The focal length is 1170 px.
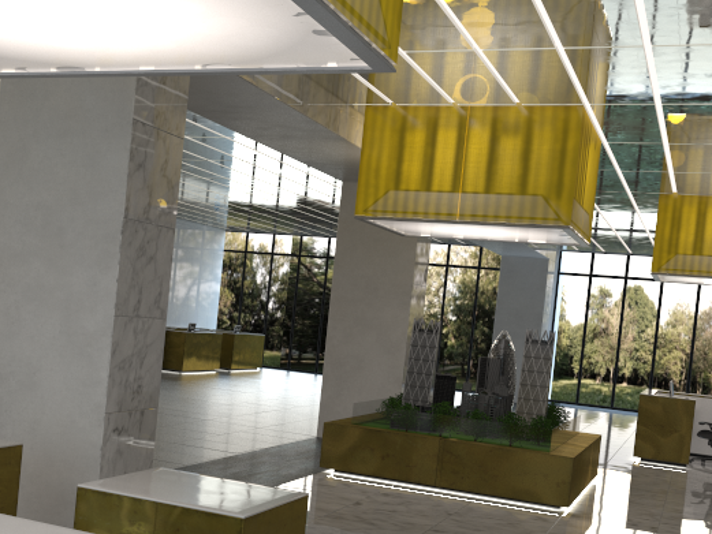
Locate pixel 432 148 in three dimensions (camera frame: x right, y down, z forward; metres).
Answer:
(1.07, -1.80, 19.12)

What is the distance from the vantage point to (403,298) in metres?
25.1

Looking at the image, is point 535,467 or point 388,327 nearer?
point 535,467

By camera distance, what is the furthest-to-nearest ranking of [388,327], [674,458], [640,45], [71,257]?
1. [674,458]
2. [388,327]
3. [640,45]
4. [71,257]

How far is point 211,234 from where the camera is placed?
51.4 meters

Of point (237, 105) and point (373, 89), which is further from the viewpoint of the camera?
point (373, 89)

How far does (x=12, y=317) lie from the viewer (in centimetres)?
1198

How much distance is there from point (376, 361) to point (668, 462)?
7353mm

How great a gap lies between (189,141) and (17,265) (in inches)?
505

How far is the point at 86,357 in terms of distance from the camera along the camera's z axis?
462 inches

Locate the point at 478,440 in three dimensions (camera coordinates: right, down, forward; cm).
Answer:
(179, 269, 1936)

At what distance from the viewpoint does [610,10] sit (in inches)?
522

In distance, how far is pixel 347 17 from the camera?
668 centimetres

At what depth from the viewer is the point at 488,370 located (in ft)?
74.1

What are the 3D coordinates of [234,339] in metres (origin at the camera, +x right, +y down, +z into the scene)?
(-4.62, 2.81, 46.63)

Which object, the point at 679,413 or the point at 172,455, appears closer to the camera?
the point at 172,455

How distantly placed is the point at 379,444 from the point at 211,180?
47.5 feet

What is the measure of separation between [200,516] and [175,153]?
18.7 ft

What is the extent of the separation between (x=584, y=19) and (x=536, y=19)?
1.49 ft

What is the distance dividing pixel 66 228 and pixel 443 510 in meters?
7.83

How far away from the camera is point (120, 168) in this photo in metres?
11.8

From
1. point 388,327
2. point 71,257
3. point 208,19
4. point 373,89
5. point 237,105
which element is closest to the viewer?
point 208,19

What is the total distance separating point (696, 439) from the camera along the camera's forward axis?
104 ft
